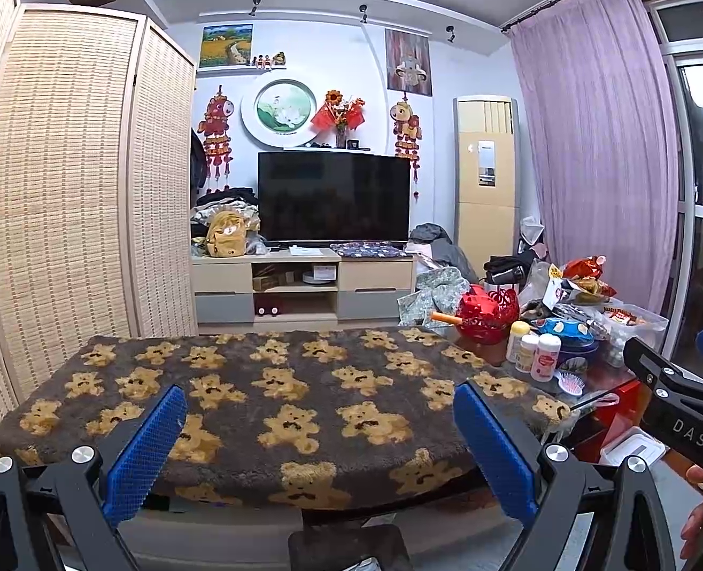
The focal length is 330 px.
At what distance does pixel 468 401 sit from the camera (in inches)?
4.20

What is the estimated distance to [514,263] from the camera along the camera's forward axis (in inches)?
77.52

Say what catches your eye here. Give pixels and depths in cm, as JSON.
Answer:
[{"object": "brown bear-print cover", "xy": [279, 397], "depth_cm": 59.1}, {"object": "dark bin", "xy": [354, 547], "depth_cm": 45.8}, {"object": "red basket", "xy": [487, 314], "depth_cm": 83.5}, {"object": "TV stand", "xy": [300, 285], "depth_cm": 198.4}]

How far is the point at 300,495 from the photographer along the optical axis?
1.356ft

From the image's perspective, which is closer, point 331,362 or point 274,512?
point 274,512

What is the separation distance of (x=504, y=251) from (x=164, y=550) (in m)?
2.376

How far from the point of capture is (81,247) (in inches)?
27.72

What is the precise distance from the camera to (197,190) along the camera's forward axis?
1.987 meters

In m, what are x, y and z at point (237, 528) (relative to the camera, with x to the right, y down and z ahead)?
(-0.190, 0.427, 0.436)

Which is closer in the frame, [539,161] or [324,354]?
[324,354]

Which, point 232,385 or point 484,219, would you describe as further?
point 484,219

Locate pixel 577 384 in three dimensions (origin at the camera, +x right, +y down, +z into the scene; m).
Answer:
(0.523, 0.219, 0.599)

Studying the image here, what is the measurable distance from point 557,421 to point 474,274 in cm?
177.1

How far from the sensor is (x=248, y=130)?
211.7cm

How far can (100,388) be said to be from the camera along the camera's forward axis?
521mm

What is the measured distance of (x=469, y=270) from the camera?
2197 millimetres

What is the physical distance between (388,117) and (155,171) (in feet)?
6.183

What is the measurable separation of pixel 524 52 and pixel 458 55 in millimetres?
646
